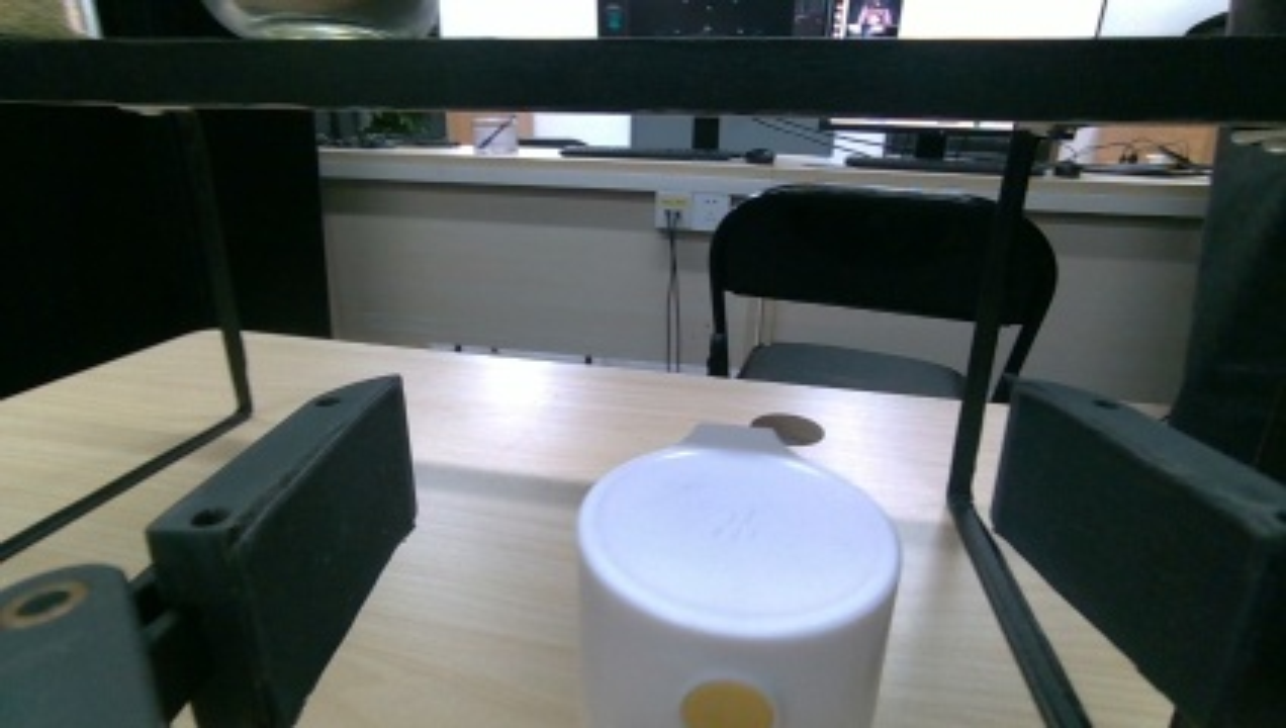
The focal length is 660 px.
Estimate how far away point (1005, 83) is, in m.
0.133
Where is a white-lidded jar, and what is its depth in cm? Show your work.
Position in the image: (744, 553)
Opposite edges: (580, 576), (896, 576)
Span in the image = 896 − 580 = 316 px
Real span ≈ 5.3 cm
Depth = focal length × real span / span in the image = 660 × 5.3 / 316 = 11.1 cm
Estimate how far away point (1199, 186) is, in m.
1.316
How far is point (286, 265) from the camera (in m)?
1.375
